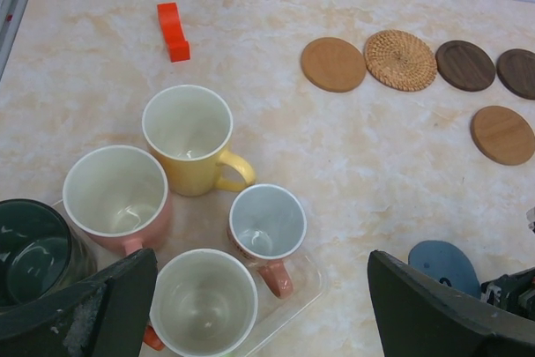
With x increasing to the right across the image, is the x-coordinate of the pink handle greater than that of the dark cup located at (x=12, y=251)?
1: yes
2: no
1
Suppose a fan blew on the pink cup located at (x=116, y=197) from the side that faces the centre of the picture. Which way would it get pushed, right or left?
1: left
2: right
1
If the pink cup located at (x=116, y=197) were slid straight toward the dark cup located at (x=12, y=251), would it move right or left across the image?
1: right
2: left
2
If the pink handle had been mistakenly moved to exactly where the yellow cup located at (x=189, y=132) is, which way would it need to go back in the image, right or left?
1: left
2: right
2
